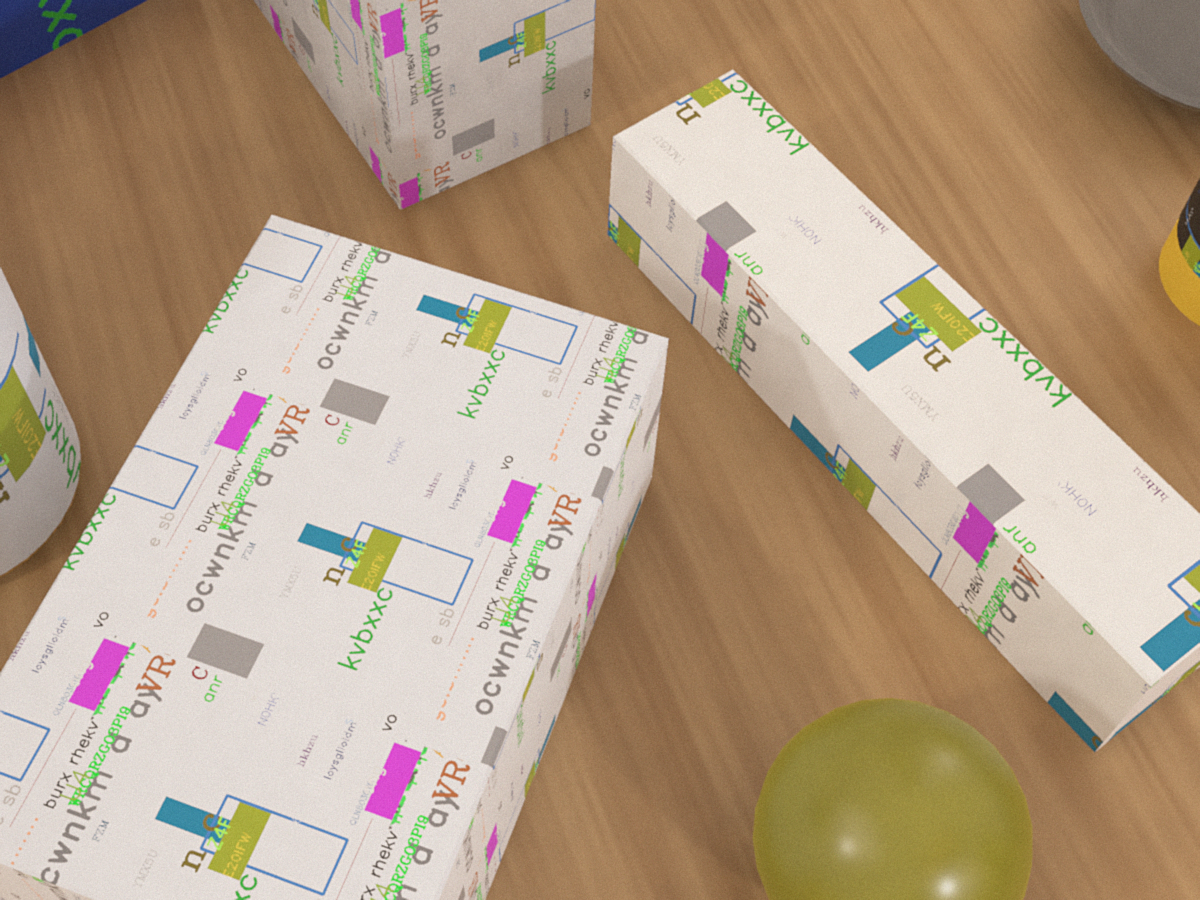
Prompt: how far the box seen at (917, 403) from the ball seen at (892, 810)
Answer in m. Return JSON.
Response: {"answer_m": 0.104}

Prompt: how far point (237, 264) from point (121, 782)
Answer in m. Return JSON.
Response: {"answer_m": 0.179}

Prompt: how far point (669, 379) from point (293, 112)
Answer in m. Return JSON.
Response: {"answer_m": 0.139}

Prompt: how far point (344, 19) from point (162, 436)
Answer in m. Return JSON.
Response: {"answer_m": 0.133}

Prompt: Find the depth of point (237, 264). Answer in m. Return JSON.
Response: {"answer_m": 0.440}

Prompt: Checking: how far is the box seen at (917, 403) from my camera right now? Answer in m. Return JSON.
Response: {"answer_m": 0.375}

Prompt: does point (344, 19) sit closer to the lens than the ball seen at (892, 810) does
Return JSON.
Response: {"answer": false}

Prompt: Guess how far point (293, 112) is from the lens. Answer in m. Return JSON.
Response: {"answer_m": 0.468}

